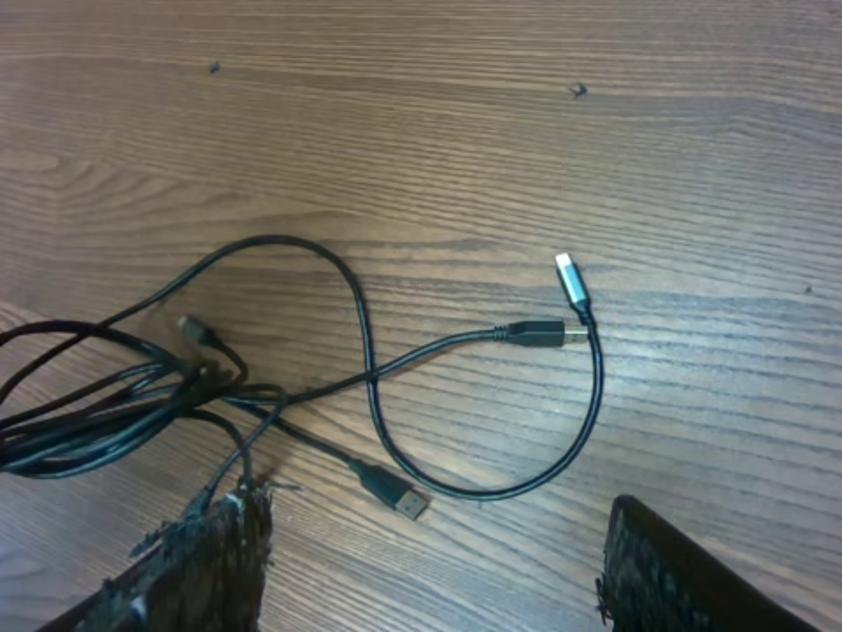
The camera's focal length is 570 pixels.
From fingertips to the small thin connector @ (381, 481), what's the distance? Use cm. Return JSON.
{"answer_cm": 22.7}
